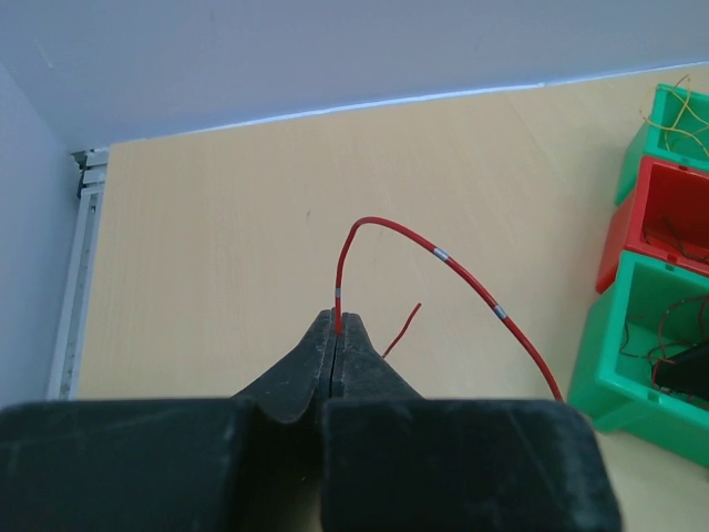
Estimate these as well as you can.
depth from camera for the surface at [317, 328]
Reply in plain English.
125 mm.
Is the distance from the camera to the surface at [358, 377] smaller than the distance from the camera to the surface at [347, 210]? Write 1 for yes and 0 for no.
1
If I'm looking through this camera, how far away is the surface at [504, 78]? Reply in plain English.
Depth: 571 mm.
